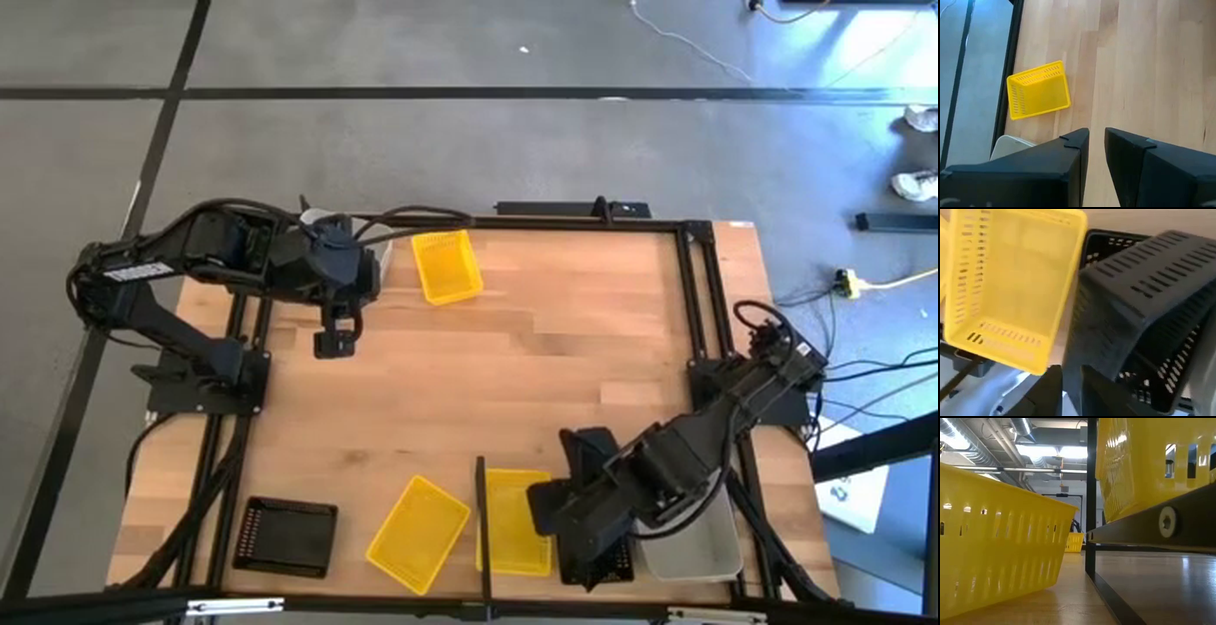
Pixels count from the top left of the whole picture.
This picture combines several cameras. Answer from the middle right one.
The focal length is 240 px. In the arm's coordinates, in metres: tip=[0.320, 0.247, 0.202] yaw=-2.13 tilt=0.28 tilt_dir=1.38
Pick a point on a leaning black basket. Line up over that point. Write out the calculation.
Leaning black basket: at (1147, 311)
Where the gripper would land: (1086, 333)
Gap right in the image ≈ 0.028 m
Gap up in the image ≈ 0.026 m
Image right, in the arm's axes = (cos(yaw), sin(yaw)) = (cos(-2.13), sin(-2.13)) = (-0.531, -0.848)
Image up, in the arm's axes = (-sin(yaw), cos(yaw)) = (0.848, -0.531)
Move = gap right × image right + gap up × image up = 0.028 × (-0.531, -0.848) + 0.026 × (0.848, -0.531) = (0.007, -0.038) m
Target = tip + move = (0.320, 0.247) + (0.007, -0.038) = (0.327, 0.209) m
Distance to move = √(0.007² + (-0.038)²) = 0.039 m
Lined up before moving (within 0.02 m)? 0.039 ≥ 0.02, so no
